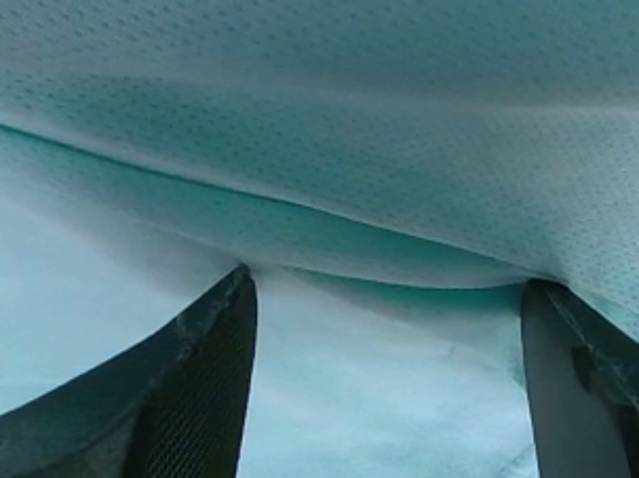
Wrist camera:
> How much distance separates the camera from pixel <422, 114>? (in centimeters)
11.8
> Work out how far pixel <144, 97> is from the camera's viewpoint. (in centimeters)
12.6
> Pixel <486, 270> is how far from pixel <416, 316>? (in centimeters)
2.1
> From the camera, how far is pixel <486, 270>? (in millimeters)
144
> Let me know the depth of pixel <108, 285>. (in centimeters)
17.2
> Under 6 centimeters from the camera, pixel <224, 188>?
No.
